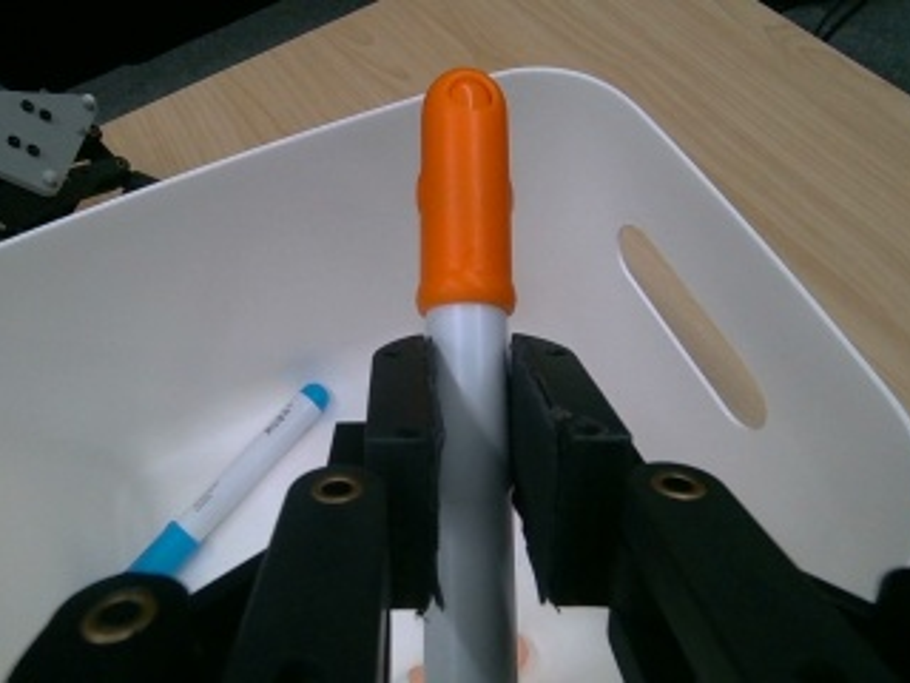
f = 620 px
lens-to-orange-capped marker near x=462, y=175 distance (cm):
11
